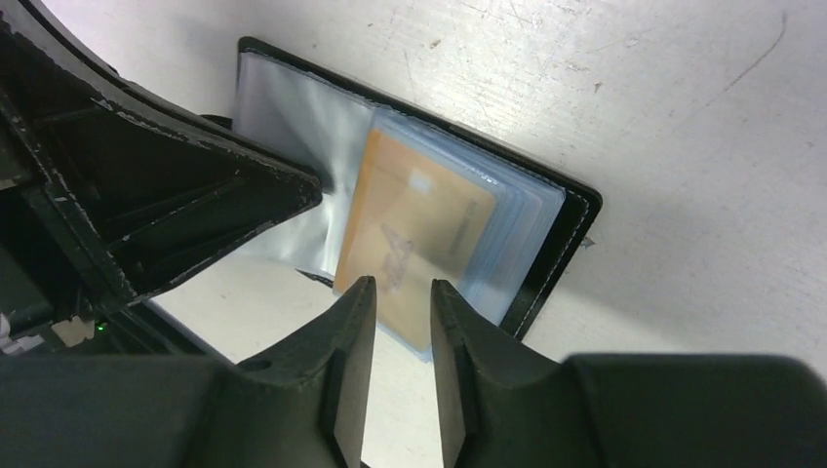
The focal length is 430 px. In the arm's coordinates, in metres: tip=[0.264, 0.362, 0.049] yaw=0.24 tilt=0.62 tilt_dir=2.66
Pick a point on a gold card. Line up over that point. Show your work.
Gold card: at (420, 209)
Where the gripper would land: (429, 257)
Offset right in the picture ≈ -0.003 m
Offset up in the picture ≈ 0.019 m
Picture right, in the arm's axes = (cos(yaw), sin(yaw)) = (cos(0.24), sin(0.24)) = (0.971, 0.238)
Picture up, in the arm's axes = (-sin(yaw), cos(yaw)) = (-0.238, 0.971)
Move = offset right · picture right + offset up · picture up = -0.003 · (0.971, 0.238) + 0.019 · (-0.238, 0.971) = (-0.007, 0.018) m
Goal = tip + move = (0.264, 0.362) + (-0.007, 0.018) = (0.257, 0.380) m
Length of the move = √((-0.007)² + 0.018²) = 0.019 m
Lined up before the move (within 0.02 m)? 0.019 < 0.02, so yes
